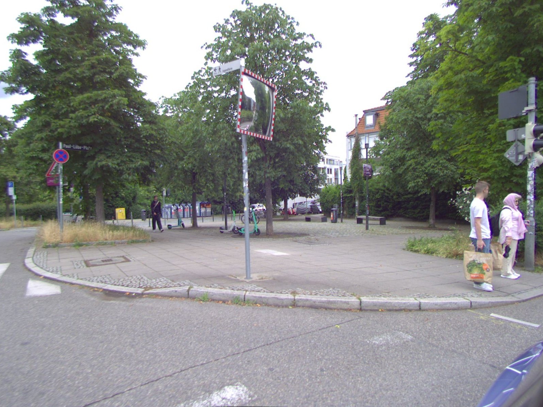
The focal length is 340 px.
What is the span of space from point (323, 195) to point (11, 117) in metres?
30.2

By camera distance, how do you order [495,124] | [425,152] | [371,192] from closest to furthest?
[495,124] < [425,152] < [371,192]

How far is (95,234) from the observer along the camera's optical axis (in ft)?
33.8

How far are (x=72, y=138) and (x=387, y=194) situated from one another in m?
24.7

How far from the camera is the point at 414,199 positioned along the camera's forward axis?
1078 inches

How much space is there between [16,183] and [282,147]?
25.5 metres

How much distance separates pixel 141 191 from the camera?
40910 millimetres

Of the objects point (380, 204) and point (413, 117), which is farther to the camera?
point (380, 204)

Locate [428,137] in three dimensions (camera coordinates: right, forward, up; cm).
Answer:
(854, 1904, 347)

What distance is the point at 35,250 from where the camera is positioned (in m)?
8.66

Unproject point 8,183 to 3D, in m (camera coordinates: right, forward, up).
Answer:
(-21.04, 25.42, 1.54)

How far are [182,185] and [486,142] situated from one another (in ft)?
51.1

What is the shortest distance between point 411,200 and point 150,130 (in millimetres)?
23115

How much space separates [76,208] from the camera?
15798mm

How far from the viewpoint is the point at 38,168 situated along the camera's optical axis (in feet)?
45.0

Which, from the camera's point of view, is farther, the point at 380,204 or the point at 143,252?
the point at 380,204

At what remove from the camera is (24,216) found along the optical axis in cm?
2820

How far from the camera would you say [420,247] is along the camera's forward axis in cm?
983

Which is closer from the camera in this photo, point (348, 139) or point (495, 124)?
point (495, 124)

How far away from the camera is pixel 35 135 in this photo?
31.1 ft

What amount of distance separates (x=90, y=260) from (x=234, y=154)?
651 centimetres

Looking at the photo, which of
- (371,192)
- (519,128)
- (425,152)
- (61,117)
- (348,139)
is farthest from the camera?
(348,139)

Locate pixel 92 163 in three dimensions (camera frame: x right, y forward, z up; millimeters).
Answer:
(-5440, 9849, 1167)
